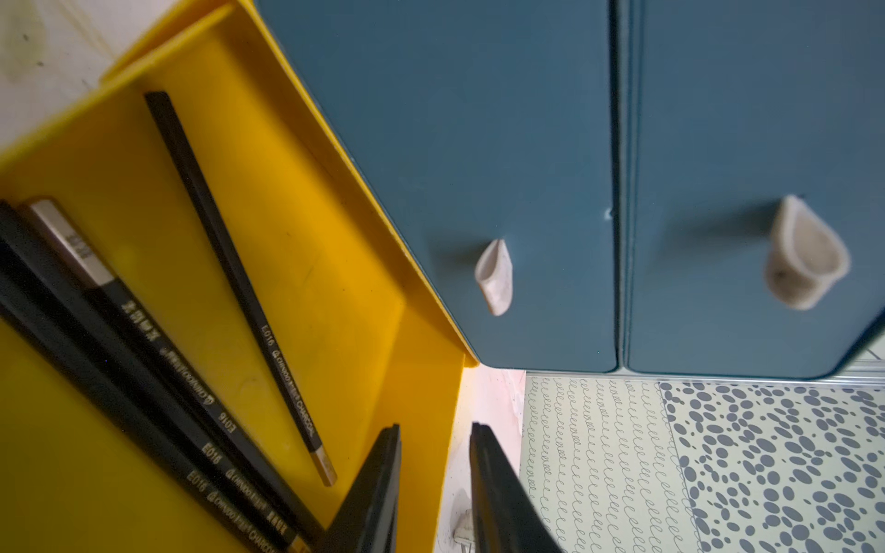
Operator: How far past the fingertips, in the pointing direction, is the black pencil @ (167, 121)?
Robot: approximately 0.054 meters
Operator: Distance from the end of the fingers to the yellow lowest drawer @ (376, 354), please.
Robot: approximately 0.119 meters
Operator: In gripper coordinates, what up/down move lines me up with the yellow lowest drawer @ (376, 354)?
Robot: down: 0.053 meters
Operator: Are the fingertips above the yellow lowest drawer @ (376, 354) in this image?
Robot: no
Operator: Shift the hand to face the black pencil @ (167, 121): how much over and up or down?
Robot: left: 0.092 meters and up: 0.082 meters
